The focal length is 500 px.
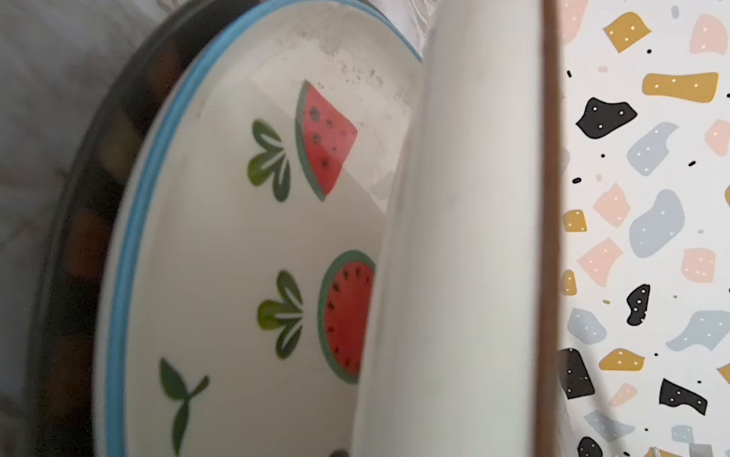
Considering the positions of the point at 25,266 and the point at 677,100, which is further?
the point at 677,100

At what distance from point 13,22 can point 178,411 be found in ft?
0.276

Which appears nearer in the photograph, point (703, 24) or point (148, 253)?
point (148, 253)

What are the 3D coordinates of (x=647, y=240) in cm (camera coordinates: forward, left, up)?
(43.3, -24.9, -1.0)

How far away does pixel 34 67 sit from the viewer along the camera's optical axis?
0.112m

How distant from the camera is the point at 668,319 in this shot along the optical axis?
0.455m

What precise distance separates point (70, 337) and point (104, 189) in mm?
24

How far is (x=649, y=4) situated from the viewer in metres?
0.357

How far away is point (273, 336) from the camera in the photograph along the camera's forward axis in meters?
0.135

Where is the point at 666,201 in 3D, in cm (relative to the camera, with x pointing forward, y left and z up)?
(41.2, -25.5, 2.1)

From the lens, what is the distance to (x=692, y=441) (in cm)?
49.5

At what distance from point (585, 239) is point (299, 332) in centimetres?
38.4

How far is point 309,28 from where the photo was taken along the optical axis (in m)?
0.144

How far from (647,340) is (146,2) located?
1.622ft

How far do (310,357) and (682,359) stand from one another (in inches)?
17.86

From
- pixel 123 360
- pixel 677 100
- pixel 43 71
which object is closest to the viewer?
pixel 123 360

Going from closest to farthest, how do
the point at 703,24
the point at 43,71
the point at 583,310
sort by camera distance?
the point at 43,71 < the point at 703,24 < the point at 583,310

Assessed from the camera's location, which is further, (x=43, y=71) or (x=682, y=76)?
(x=682, y=76)

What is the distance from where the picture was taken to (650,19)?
0.361 metres

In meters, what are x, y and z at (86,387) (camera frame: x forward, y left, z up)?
(0.089, 0.047, -0.025)

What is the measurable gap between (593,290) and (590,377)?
0.319 feet

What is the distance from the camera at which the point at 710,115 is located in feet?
1.217

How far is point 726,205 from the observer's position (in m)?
0.393
